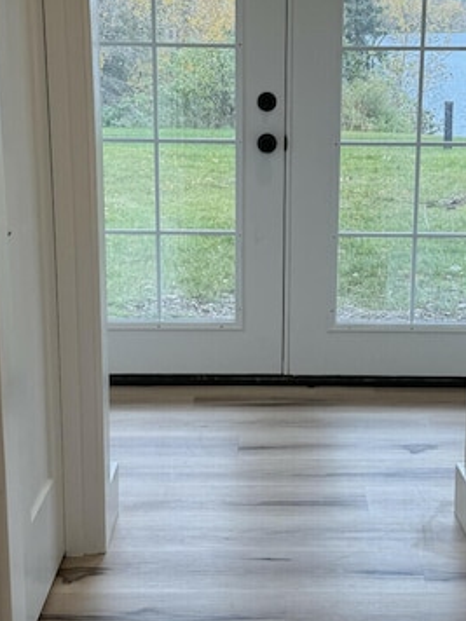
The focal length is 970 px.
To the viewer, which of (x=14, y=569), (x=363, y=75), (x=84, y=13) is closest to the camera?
(x=14, y=569)

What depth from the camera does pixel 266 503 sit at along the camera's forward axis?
8.81 feet

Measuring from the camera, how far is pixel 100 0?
316 cm

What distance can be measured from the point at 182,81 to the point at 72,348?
1.27m

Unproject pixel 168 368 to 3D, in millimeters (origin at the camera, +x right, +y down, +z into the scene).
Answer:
(-225, 203, 3502)

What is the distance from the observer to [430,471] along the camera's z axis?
2850mm

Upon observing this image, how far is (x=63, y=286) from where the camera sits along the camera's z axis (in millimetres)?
2246

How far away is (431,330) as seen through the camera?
340 cm

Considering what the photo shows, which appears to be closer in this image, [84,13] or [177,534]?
[84,13]

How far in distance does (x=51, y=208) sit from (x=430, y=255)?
1.58 m

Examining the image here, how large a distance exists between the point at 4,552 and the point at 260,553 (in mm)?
1019

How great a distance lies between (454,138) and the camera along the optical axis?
323 centimetres

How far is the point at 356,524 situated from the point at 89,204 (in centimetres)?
109

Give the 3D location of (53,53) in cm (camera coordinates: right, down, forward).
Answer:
(-39, -56, 209)

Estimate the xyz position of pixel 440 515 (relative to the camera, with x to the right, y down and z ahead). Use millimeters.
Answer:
(554, 543, 2606)

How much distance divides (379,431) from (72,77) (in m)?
1.57

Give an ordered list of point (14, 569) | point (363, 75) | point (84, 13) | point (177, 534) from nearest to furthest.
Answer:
point (14, 569), point (84, 13), point (177, 534), point (363, 75)

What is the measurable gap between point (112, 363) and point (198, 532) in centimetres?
108

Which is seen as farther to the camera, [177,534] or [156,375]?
[156,375]

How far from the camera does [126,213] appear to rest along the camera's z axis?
10.9ft

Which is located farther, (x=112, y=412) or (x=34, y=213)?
(x=112, y=412)

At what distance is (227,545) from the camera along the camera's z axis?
8.16 ft

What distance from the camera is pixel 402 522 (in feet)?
8.45
